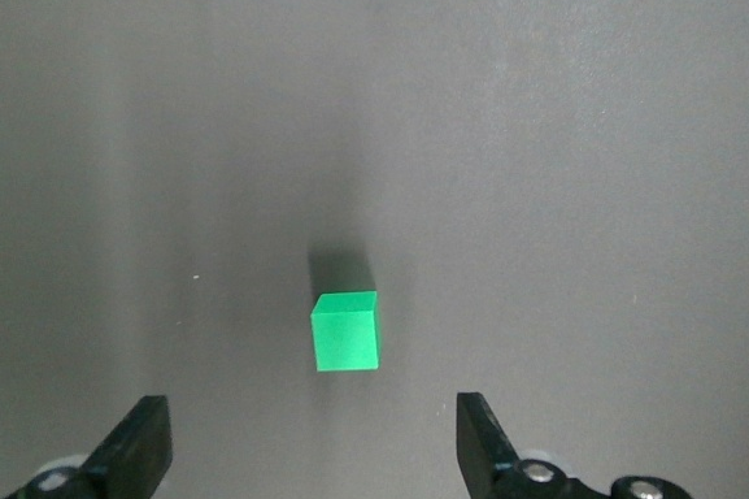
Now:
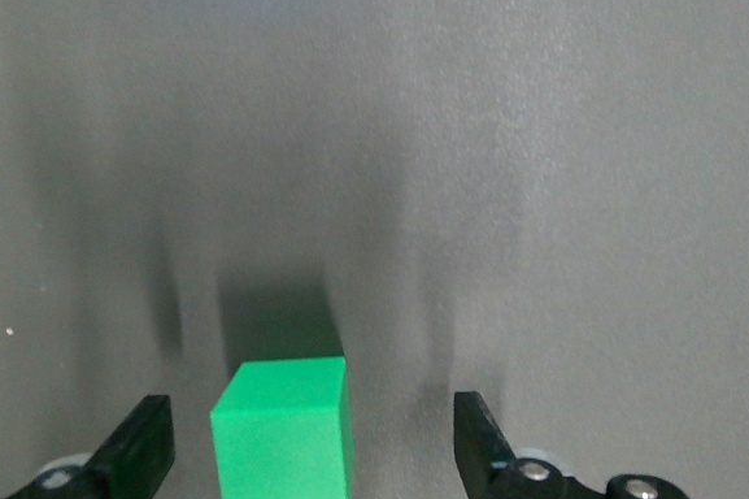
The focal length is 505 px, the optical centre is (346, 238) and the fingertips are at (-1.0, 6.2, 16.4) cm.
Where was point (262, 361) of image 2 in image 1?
[332, 293]
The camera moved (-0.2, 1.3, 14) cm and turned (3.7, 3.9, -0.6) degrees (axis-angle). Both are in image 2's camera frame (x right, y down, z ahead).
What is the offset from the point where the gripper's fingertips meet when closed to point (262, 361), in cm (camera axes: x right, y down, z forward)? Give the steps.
Same point in image 1: (332, 293)
Lens distortion: small
With the camera's turn undone = (332, 293) rotated by (-3.7, -3.9, 0.6) degrees = (296, 326)
Shift in y = 326 - 361 = -35 px
Pixels from centre = 326 - 238 = 88 px
Depth = (focal length * move down - pixels from centre * move ahead) / shift = (505 * 1.3 - 88 * 14) / (-35) = (656.5 - 1232) / (-35) = -575.5 / (-35) = 16.4 cm
Right of the camera = (x - centre x) * depth / focal length = (262 - 346) * 16.4 / 505 = -2.7 cm
Down from the camera = (y - centre y) * depth / focal length = (361 - 238) * 16.4 / 505 = 4.0 cm
From the fingertips = (right, down, depth) - fingertips = (-2.7, 4.0, 16.4) - (-1.0, 6.2, 16.4) = (-1.7, -2.2, 0.0) cm
Is that point where the fingertips would close? no
